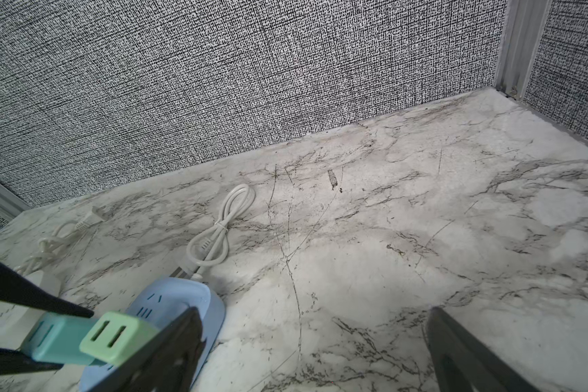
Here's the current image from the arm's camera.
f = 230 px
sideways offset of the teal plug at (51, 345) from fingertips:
Left 6.9 inches
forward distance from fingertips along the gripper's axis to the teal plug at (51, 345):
1.3 inches
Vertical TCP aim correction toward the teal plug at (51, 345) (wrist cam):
Down
